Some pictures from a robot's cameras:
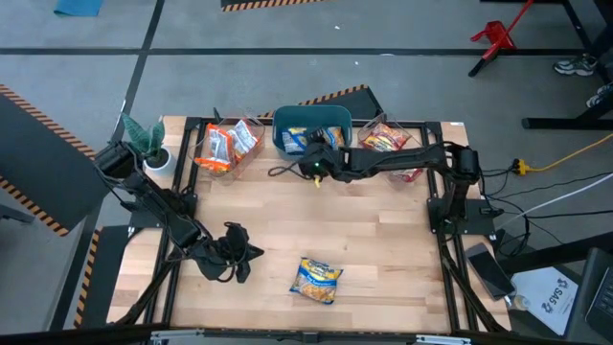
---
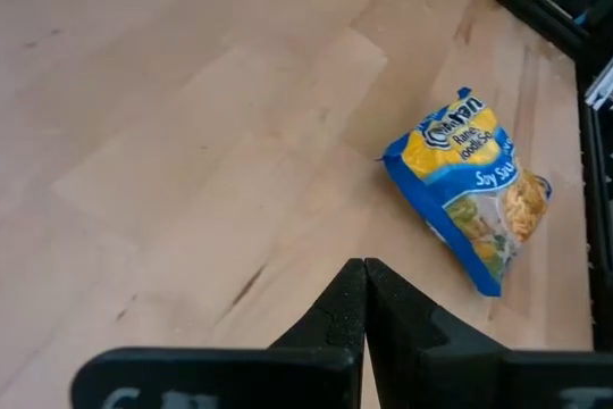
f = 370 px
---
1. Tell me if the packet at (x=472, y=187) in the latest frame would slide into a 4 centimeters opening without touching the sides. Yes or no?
no
